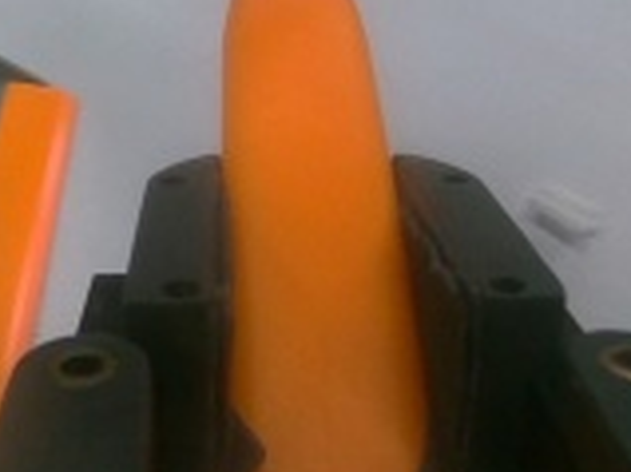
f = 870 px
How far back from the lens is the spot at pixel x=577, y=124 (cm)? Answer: 21
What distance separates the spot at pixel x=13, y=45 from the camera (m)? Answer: 0.22
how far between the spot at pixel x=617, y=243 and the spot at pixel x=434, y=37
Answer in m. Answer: 0.07
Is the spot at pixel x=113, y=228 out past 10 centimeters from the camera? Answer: yes
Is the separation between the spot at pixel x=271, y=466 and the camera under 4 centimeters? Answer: no
